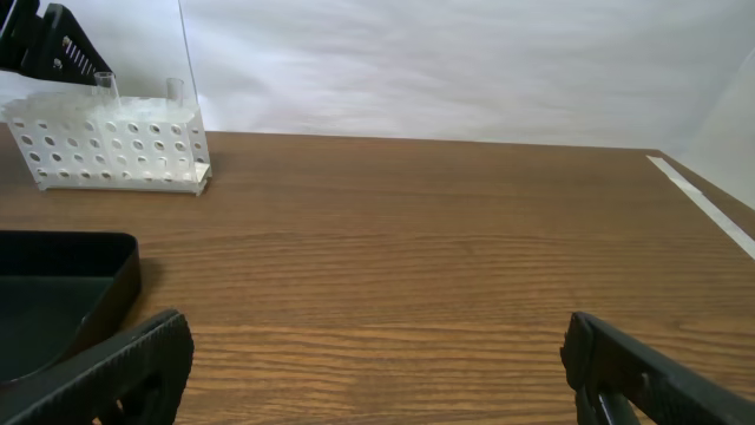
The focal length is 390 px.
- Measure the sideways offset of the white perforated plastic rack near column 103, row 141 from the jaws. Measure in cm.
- 31.1 centimeters to the left
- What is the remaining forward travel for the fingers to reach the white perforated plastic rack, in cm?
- about 29.5 centimeters
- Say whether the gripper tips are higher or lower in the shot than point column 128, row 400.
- higher
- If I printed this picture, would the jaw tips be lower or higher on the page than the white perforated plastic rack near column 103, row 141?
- lower
